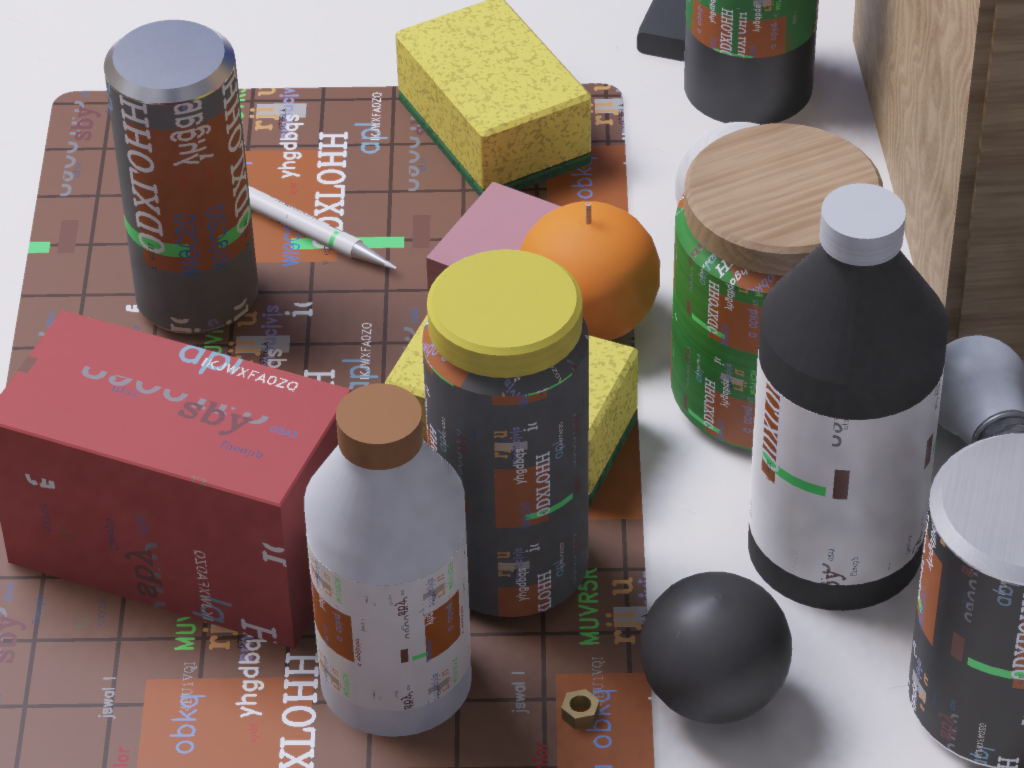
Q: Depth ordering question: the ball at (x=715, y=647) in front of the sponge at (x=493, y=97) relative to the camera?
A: Yes.
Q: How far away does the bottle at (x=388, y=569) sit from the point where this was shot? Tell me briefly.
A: Around 107.7 cm.
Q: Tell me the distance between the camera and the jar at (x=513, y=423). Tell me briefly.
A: Its depth is about 110.2 cm.
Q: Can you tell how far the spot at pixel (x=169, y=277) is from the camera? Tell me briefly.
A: Looks like 127.3 cm.
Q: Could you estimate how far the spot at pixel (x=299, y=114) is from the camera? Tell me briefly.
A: Around 140.5 cm.
